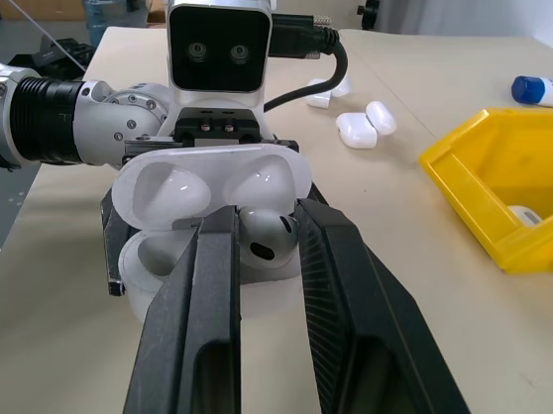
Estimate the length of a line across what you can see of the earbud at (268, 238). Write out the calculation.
Real size: about 1.6 cm
Edge pixels: (268, 209), (268, 268)
Size in the image = 268 - 209 = 59 px
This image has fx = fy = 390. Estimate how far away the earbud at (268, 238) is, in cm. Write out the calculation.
Depth = focal length * real size / size in the image = 390 * 1.6 / 59 = 10.6 cm
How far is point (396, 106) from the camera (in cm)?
49.2
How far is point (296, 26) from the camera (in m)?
0.17
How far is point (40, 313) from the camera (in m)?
0.23
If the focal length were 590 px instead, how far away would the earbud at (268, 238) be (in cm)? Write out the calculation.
Depth = focal length * real size / size in the image = 590 * 1.6 / 59 = 16.0 cm
